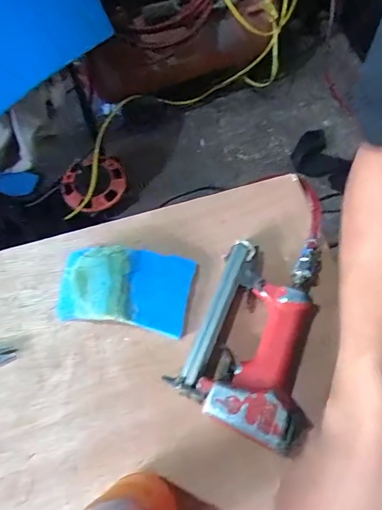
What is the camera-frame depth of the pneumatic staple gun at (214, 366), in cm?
46.0
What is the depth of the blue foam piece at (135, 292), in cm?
49.4
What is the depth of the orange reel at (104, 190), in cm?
130.1
